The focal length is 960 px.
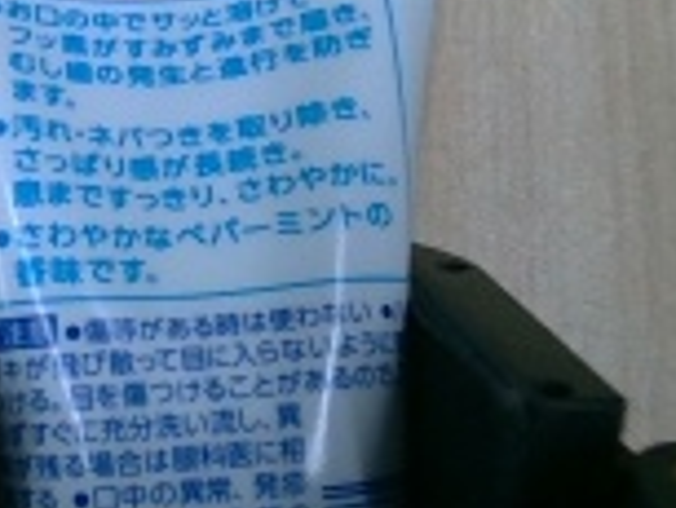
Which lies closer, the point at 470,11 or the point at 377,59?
the point at 377,59

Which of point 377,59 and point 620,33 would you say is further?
point 620,33

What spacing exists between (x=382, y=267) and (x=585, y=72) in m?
0.05

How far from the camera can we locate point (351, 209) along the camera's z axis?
8.0 cm

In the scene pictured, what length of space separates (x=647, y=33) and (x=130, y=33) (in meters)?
0.07

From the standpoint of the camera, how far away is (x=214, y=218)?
7.6cm

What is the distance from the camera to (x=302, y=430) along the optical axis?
0.254 feet

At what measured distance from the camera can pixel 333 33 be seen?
8.1cm

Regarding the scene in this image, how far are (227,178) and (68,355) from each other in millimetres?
19

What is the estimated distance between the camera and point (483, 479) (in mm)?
75

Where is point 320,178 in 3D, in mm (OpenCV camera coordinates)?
(-2, -6, 79)

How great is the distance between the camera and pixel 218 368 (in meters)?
0.07

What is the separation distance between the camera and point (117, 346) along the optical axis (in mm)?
74

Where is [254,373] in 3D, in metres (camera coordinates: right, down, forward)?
(-0.007, 0.009, 0.076)

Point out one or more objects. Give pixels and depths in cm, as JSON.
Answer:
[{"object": "white toothpaste tube", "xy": [174, 227], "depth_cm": 7.5}]

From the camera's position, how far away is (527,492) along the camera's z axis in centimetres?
7.3

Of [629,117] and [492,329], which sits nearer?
[492,329]

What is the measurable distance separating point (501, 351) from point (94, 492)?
0.107ft
